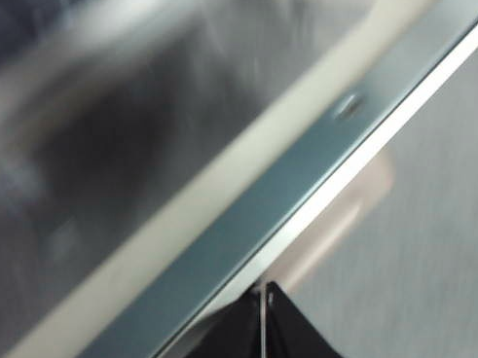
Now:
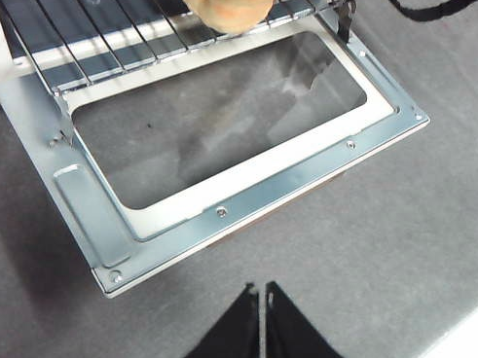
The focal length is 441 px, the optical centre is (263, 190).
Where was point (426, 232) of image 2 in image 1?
[475, 278]
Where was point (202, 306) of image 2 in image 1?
out of view
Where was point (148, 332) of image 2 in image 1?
out of view
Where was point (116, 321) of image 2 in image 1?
out of view
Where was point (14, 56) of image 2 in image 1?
out of view
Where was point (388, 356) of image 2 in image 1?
out of view
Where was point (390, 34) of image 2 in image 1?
out of view
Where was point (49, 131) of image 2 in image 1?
out of view
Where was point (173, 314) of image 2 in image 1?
out of view
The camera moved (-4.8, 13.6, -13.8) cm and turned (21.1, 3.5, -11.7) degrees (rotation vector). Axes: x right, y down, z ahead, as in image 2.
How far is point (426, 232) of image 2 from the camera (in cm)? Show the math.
In image 1: (475, 278)
Lens distortion: small
Without the rotation = (475, 278) rotated by (-21.1, -3.5, 11.7) degrees = (434, 511)
Shift in y = 511 − 232 = 279 px
Pixels from centre = 511 − 190 = 321 px
Depth = (focal length × move down − pixels from centre × move ahead) ÷ shift = (441 × 13.6 − 321 × (-13.8)) ÷ 279 = (5997.6 − (-4429.8)) ÷ 279 = 10427.4 ÷ 279 = 37.4 cm
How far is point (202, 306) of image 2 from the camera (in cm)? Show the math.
In image 1: out of view, so can't triangulate
Depth by eye ≈ 29.9 cm
